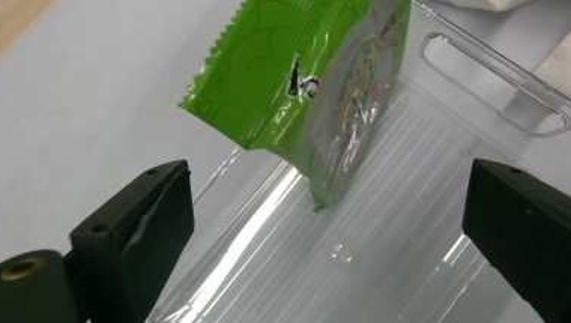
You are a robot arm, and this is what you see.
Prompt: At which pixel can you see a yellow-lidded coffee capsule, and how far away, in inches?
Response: The camera can't see the yellow-lidded coffee capsule from here.

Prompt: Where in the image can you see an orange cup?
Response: I can't tell, because I don't see any orange cup.

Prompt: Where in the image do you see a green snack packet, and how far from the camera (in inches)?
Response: column 316, row 71, 3.8 inches

